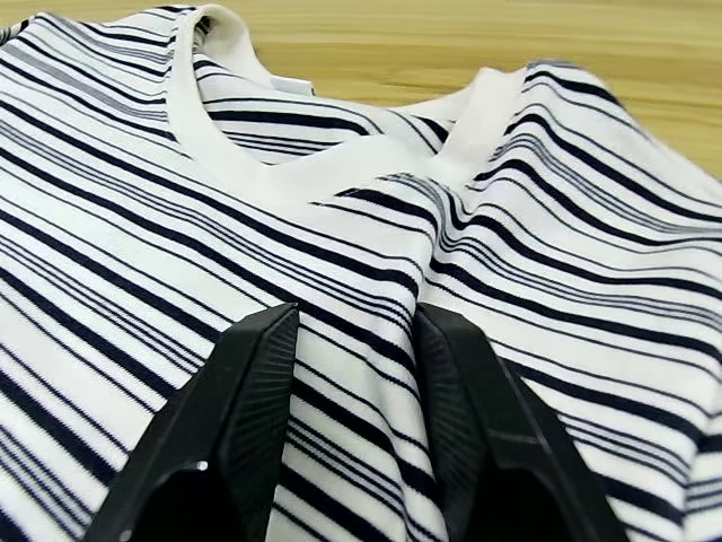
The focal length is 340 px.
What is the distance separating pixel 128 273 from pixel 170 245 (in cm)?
1.6

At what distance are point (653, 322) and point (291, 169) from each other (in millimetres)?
117

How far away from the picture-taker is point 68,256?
11.6 cm

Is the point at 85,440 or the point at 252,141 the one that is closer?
the point at 85,440

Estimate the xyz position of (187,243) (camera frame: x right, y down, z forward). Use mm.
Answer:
(-58, -16, 116)

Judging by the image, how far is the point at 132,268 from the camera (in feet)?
0.370

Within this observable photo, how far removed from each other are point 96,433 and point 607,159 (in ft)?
0.563

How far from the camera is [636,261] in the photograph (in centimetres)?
10.0

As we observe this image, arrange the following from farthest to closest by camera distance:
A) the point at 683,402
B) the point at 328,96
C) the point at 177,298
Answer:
the point at 328,96 > the point at 177,298 > the point at 683,402

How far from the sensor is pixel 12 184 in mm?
134

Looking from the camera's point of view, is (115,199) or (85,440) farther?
(115,199)

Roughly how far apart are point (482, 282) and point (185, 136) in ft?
0.410

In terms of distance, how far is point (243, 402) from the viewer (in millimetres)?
61

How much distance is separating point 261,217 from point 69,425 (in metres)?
0.080

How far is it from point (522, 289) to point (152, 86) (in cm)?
17.3

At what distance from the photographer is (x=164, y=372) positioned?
3.81 inches

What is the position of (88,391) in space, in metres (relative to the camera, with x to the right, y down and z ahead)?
(-0.075, 0.028, 0.095)

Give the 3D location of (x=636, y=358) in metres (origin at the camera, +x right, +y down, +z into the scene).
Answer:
(0.068, 0.017, 0.085)

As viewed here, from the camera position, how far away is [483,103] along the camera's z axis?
0.409 ft

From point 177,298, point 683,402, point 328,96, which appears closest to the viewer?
point 683,402

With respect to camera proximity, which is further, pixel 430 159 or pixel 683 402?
pixel 430 159

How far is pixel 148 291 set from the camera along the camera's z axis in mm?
109

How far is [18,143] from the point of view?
143mm
